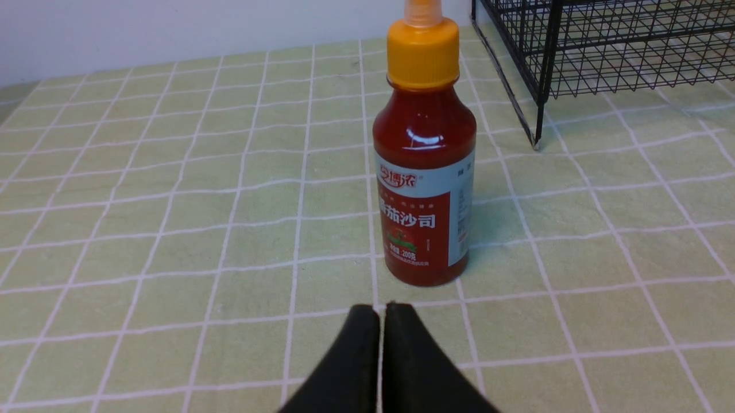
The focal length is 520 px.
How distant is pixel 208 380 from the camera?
0.26 meters

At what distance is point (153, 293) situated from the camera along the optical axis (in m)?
0.31

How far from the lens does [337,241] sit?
0.33 meters

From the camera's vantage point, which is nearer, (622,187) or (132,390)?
(132,390)

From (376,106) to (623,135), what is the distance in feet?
0.64

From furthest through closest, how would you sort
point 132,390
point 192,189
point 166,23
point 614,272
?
point 166,23, point 192,189, point 614,272, point 132,390

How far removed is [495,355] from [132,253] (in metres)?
0.23

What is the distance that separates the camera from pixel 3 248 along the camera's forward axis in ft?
1.16

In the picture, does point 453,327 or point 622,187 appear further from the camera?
point 622,187

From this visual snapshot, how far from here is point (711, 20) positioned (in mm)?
495

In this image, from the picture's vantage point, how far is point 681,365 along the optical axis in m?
0.25

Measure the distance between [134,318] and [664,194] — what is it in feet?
1.09

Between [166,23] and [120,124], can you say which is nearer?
[120,124]

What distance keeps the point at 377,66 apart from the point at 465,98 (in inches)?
4.15

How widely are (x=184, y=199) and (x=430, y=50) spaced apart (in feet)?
0.77

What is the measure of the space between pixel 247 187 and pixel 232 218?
3.3 centimetres

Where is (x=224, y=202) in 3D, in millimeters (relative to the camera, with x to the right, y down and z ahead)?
(-103, -8, 368)

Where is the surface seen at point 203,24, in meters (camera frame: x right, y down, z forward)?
(-0.169, -0.192, 0.528)

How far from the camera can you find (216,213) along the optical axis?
35.9cm

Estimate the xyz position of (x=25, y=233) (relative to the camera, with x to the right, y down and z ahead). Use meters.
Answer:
(-0.241, 0.015, 0.364)

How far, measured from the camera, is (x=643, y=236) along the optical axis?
30.6 cm

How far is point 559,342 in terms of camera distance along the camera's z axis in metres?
0.26

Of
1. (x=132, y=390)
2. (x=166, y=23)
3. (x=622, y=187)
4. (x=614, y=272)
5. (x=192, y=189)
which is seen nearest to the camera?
(x=132, y=390)
